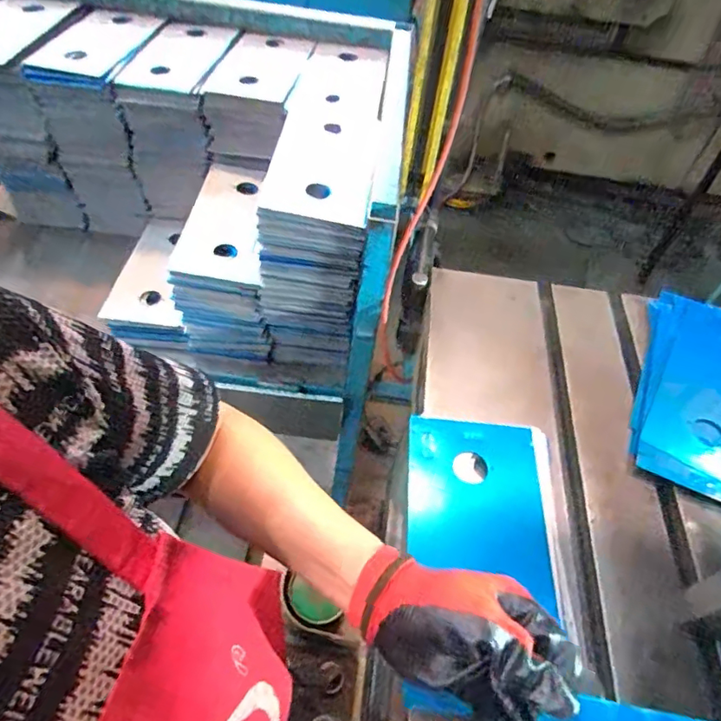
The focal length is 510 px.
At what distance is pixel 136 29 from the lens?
99.8 centimetres

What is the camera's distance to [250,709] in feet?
0.85

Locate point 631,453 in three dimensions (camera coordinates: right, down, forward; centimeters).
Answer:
(32.4, 11.2, 61.5)

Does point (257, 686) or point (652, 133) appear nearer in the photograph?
point (257, 686)

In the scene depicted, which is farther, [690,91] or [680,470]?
[690,91]

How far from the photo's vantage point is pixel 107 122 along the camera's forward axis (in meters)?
0.96

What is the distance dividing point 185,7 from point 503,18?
1.51 meters

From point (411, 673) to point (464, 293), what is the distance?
54.6cm

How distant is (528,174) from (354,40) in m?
1.71

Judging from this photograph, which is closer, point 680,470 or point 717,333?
point 680,470

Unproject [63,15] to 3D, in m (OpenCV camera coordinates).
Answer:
(-0.582, -0.678, 1.008)

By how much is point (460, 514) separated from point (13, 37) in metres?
1.18

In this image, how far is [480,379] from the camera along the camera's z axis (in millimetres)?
689

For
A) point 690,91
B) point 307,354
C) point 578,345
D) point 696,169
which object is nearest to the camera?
point 578,345

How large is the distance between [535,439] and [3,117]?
1.10 m

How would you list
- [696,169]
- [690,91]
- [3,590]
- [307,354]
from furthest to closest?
[696,169], [690,91], [307,354], [3,590]

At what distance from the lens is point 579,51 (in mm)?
2020

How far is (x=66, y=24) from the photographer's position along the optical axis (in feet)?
3.19

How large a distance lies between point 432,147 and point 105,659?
28.48 inches

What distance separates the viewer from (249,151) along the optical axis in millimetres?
948

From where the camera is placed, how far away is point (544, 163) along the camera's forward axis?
2.43 m

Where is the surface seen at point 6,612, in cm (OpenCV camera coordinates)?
(-12.6, 8.9, 18.3)

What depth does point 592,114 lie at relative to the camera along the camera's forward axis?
2241 mm
